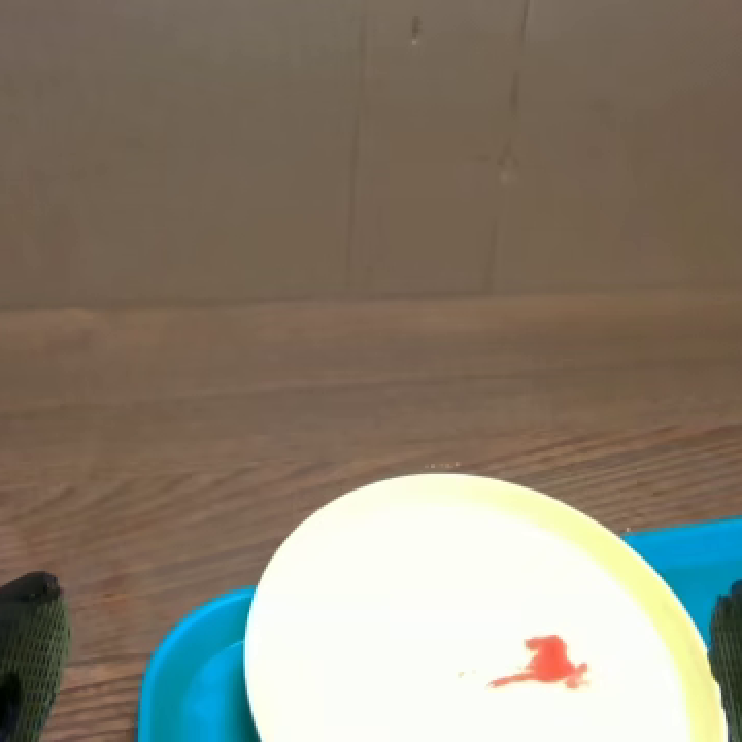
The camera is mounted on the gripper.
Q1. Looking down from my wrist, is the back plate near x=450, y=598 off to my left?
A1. nope

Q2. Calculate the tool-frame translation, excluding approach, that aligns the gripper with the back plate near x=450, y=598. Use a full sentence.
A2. It's 0.027 metres right and 0.154 metres down in the gripper's frame.

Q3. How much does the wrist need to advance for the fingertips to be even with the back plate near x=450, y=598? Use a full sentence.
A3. The forward distance from the fingertips along the tool axis to the back plate near x=450, y=598 is 0.158 metres.

